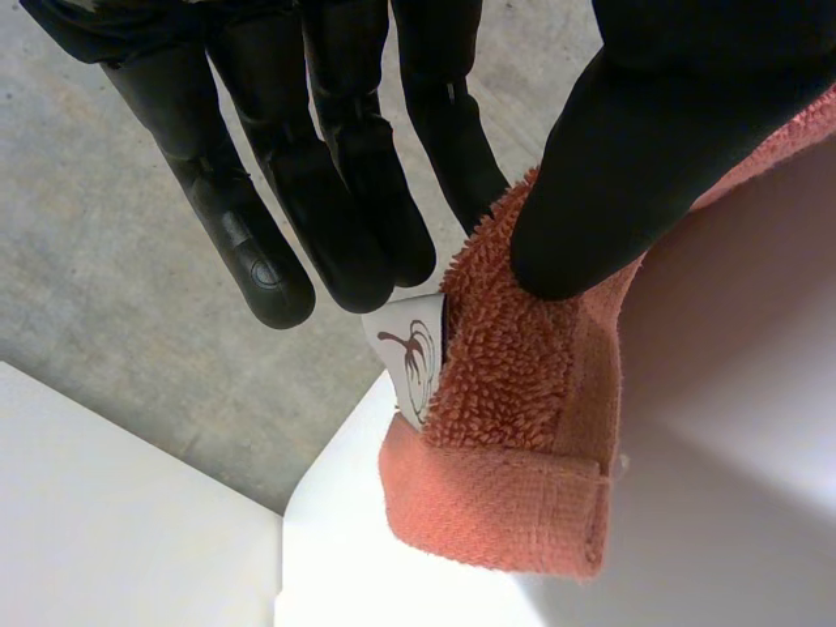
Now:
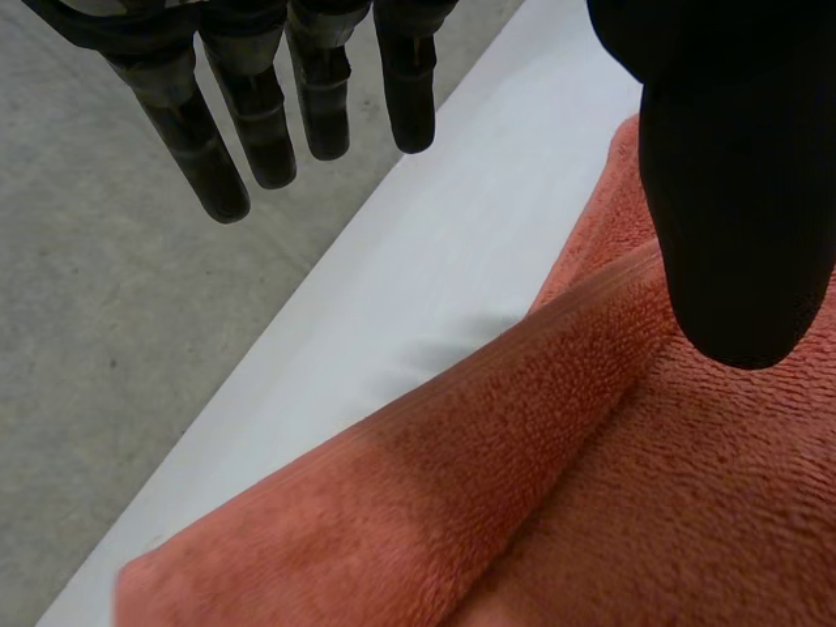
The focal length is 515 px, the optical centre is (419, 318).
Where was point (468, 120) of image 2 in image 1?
out of view
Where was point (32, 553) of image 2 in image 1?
[332, 380]
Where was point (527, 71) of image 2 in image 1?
out of view
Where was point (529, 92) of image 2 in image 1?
out of view
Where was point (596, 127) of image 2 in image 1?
out of view
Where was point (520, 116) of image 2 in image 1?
out of view
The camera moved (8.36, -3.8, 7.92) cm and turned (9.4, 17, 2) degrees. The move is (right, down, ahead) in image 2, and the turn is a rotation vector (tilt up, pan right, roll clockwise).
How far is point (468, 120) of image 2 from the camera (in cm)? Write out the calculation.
Match in image 1: out of view, so can't triangulate
Depth by eye: about 53.8 cm
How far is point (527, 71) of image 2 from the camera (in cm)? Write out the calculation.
Match in image 1: out of view, so can't triangulate
Depth by eye: about 49.7 cm
